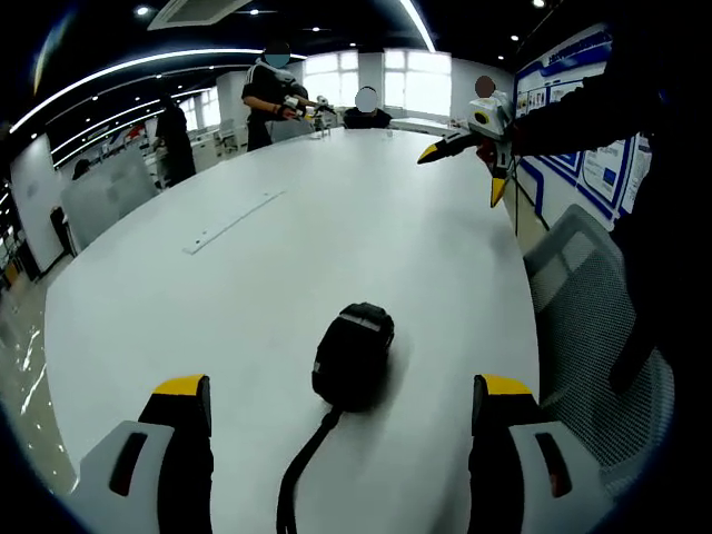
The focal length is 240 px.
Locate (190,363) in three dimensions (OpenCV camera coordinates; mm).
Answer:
(-189, 109, 216)

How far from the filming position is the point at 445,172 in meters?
0.766

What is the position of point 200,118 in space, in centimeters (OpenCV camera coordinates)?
(-392.9, -400.3, 424.9)

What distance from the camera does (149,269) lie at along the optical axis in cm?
34.1

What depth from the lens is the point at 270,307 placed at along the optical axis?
0.288 meters

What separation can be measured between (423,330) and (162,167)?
3260 millimetres

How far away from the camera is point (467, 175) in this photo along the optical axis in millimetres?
774

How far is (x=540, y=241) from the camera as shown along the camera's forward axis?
330 millimetres

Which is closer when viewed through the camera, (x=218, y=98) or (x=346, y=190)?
(x=346, y=190)

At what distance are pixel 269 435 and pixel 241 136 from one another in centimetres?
594.8

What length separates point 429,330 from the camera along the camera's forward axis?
0.262m

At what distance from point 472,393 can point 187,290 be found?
0.410 metres

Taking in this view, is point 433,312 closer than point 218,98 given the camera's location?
Yes

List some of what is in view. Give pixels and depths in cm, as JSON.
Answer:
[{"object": "thin strip", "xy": [234, 220], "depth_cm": 46.7}, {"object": "tape measure", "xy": [353, 350], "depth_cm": 15.4}, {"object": "strap", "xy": [298, 465], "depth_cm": 14.4}]

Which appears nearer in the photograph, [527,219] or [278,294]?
[278,294]

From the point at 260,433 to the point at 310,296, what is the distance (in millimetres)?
182

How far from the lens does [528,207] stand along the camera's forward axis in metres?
2.499

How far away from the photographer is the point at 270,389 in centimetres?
20.5
